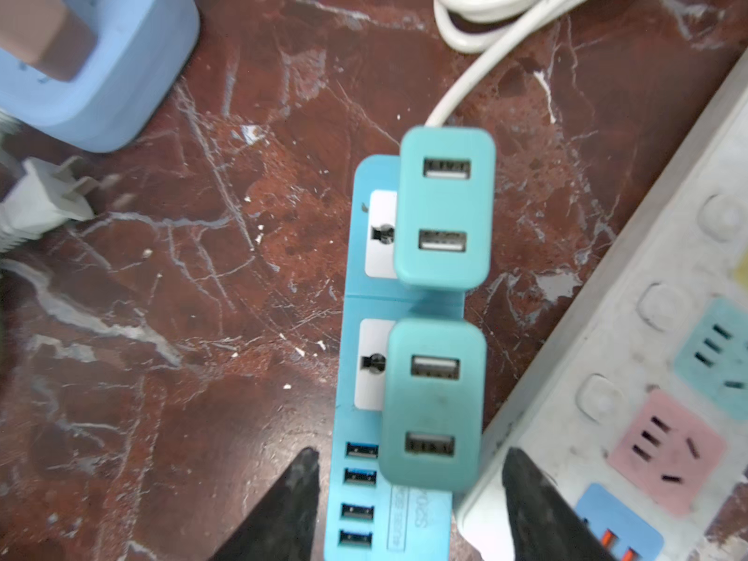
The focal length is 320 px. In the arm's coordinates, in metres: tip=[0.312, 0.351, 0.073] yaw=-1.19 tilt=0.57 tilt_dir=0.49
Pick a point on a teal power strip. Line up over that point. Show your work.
Teal power strip: at (386, 521)
Where the gripper would land: (403, 463)
Gap right in the image ≈ -0.009 m
Gap up in the image ≈ -0.033 m
Image right, in the arm's axes = (cos(yaw), sin(yaw)) = (cos(-1.19), sin(-1.19)) = (0.372, -0.928)
Image up, in the arm's axes = (-sin(yaw), cos(yaw)) = (0.928, 0.372)
Move = gap right * image right + gap up * image up = -0.009 * (0.372, -0.928) + (-0.033) * (0.928, 0.372) = (-0.034, -0.004) m
Target = tip + move = (0.312, 0.351) + (-0.034, -0.004) = (0.278, 0.347) m
Length of the move = sqrt((-0.034)^2 + (-0.004)^2) = 0.034 m
Lined up before the move (within 0.02 m)? 0.034 >= 0.02, so no
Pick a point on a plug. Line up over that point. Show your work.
Plug: at (43, 201)
Where the gripper would land: (403, 463)
Gap right in the image ≈ -0.173 m
Gap up in the image ≈ 0.092 m
Image right, in the arm's axes = (cos(yaw), sin(yaw)) = (cos(-1.19), sin(-1.19)) = (0.372, -0.928)
Image up, in the arm's axes = (-sin(yaw), cos(yaw)) = (0.928, 0.372)
Move = gap right * image right + gap up * image up = -0.173 * (0.372, -0.928) + 0.092 * (0.928, 0.372) = (0.021, 0.195) m
Target = tip + move = (0.312, 0.351) + (0.021, 0.195) = (0.333, 0.546) m
Length of the move = sqrt(0.021^2 + 0.195^2) = 0.196 m
Lined up before the move (within 0.02 m)? 0.196 >= 0.02, so no
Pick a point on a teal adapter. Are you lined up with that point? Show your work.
Teal adapter: at (445, 190)
Where the gripper would land: (403, 463)
Gap right in the image ≈ 0.012 m
Gap up in the image ≈ 0.072 m
Image right, in the arm's axes = (cos(yaw), sin(yaw)) = (cos(-1.19), sin(-1.19)) = (0.372, -0.928)
Image up, in the arm's axes = (-sin(yaw), cos(yaw)) = (0.928, 0.372)
Move = gap right * image right + gap up * image up = 0.012 * (0.372, -0.928) + 0.072 * (0.928, 0.372) = (0.071, 0.016) m
Target = tip + move = (0.312, 0.351) + (0.071, 0.016) = (0.383, 0.367) m
Length of the move = sqrt(0.071^2 + 0.016^2) = 0.073 m
Lined up (within 0.02 m)? 0.073 >= 0.02, so no
